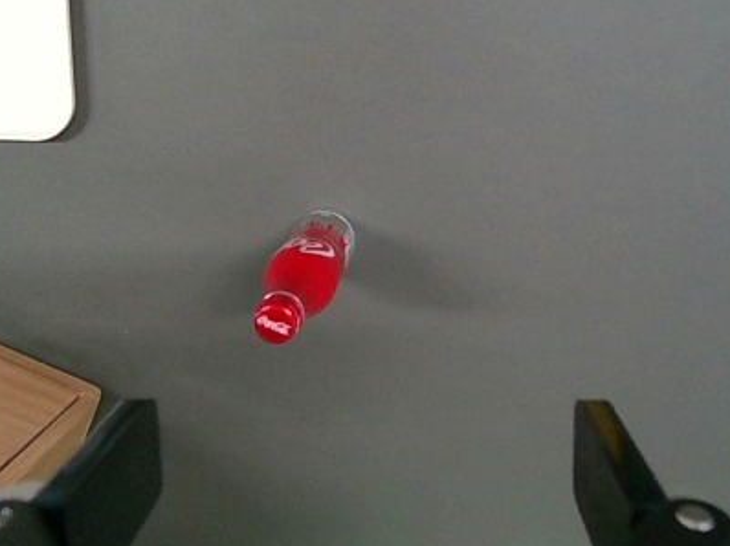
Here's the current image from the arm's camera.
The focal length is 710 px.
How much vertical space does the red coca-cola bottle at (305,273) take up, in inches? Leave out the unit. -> 7.5
